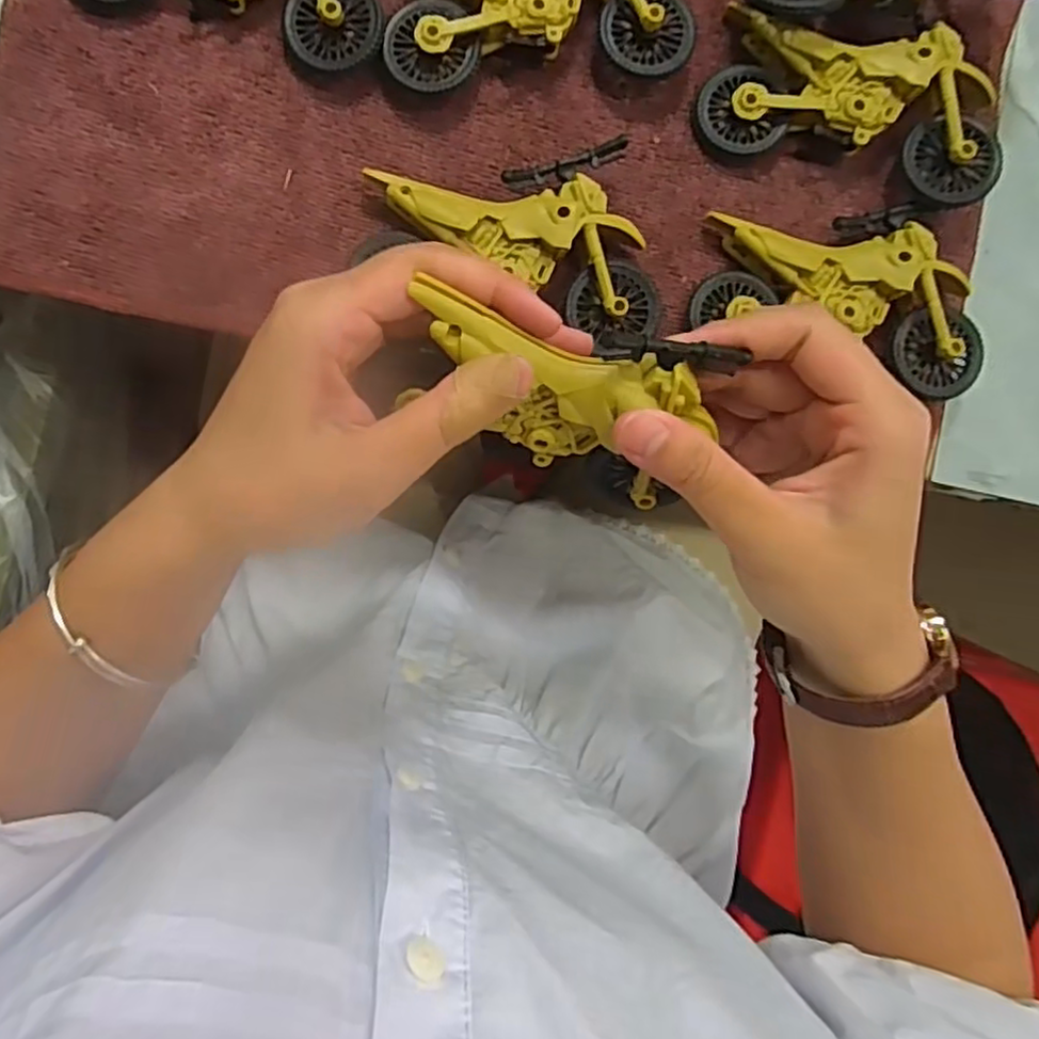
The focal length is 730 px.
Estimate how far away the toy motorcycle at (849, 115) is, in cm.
28.7
